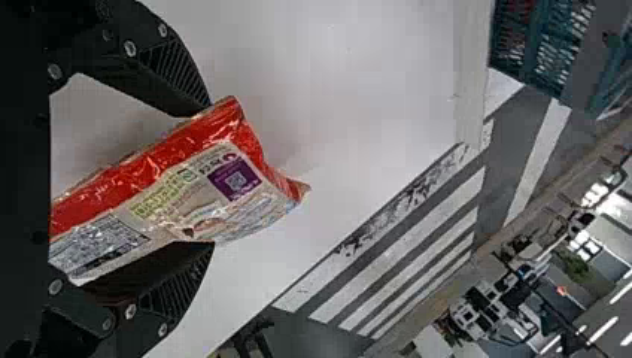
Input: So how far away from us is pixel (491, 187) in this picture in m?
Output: 3.75
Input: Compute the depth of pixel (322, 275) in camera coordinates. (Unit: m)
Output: 2.59
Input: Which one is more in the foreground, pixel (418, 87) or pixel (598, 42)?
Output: pixel (598, 42)
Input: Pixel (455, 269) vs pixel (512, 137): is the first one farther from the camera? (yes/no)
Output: Yes.
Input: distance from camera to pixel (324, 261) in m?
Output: 2.45
